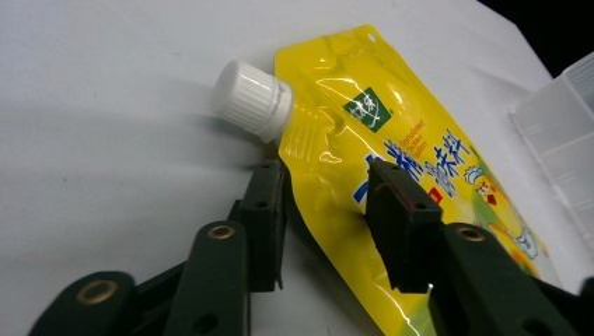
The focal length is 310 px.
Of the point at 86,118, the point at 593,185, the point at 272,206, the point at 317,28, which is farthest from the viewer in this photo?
the point at 593,185

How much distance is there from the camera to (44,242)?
7.5 cm

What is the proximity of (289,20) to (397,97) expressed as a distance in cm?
7.7

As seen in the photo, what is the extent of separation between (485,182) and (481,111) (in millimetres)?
131

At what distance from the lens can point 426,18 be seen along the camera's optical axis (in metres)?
0.301

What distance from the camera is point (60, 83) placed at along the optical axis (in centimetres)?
9.4

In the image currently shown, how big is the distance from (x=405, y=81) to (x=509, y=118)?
198 mm

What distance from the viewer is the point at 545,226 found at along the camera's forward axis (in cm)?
23.1

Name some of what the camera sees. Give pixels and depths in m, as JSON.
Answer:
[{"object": "bench", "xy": [105, 105], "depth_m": 0.098}, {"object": "pouch", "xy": [422, 160], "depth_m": 0.140}]

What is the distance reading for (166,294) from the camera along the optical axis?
61 millimetres

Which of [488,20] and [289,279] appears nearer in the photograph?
[289,279]

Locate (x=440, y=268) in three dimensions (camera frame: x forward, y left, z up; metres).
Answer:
(0.069, -0.033, -0.023)

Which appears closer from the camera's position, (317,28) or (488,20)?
(317,28)

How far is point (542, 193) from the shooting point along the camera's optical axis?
25.5 cm

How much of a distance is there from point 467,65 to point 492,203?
20.1 cm

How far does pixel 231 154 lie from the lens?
115mm

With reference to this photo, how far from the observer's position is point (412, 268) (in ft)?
0.246

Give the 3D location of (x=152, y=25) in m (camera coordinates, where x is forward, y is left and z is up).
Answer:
(0.122, 0.059, 0.057)
